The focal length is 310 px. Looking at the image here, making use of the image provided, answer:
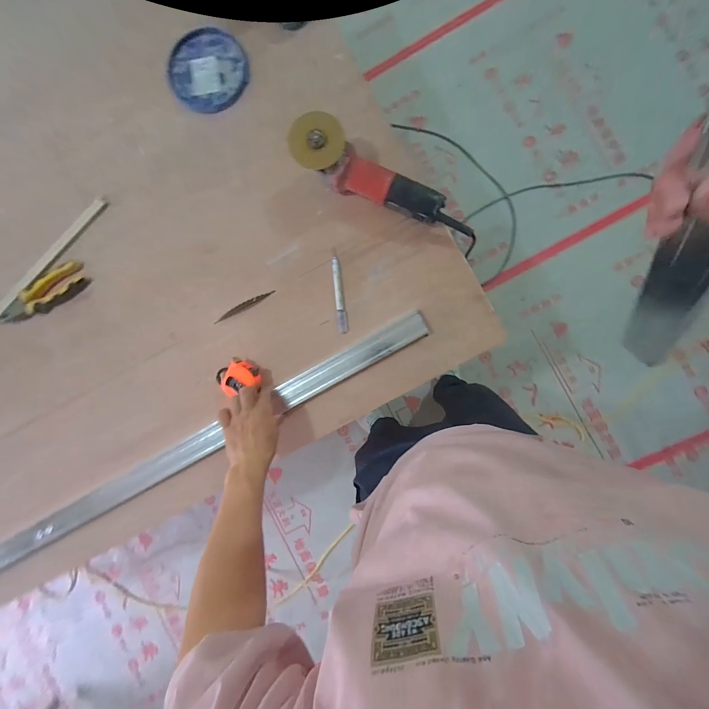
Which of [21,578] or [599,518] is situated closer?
[599,518]

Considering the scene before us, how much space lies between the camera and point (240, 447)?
1.604 ft

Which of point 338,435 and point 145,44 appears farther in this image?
point 338,435

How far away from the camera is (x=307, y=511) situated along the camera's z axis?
133.7cm

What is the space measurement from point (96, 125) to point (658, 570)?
1.232m

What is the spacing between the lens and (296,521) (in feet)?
4.431

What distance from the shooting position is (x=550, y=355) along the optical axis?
1.242 metres

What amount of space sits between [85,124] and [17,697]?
232.7 cm

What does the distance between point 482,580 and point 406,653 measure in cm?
6.8

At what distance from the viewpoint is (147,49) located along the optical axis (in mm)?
799

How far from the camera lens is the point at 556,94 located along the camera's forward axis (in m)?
1.179

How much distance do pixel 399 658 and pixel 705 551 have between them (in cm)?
19.2

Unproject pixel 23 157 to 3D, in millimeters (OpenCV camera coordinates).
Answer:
(-783, -467, 722)

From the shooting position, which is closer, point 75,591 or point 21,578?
point 21,578

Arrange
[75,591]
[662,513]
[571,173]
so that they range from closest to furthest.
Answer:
[662,513], [571,173], [75,591]

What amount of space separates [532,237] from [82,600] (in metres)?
2.569

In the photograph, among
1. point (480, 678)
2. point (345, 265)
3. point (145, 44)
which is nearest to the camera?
point (480, 678)

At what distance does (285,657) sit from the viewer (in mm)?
292

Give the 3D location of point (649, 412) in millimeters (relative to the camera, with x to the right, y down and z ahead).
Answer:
(1141, 223, 1182)

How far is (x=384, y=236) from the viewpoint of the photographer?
58.0 cm

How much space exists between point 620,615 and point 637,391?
1401 millimetres

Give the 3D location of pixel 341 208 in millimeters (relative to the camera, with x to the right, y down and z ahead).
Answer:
(-24, -280, 587)

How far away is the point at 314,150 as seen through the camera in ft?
1.653
